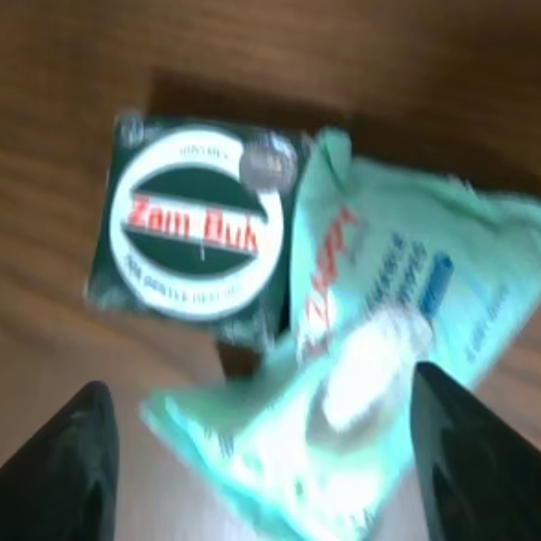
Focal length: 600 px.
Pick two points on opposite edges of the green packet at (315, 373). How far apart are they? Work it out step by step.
Real span ≈ 11.1 cm
Endpoints: (224, 498), (457, 180)
Span in pixels = √((457 - 224)² + (498 - 180)²) = 394 px
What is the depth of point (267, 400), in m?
0.161
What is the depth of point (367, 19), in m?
0.192
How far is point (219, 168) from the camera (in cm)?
17.7
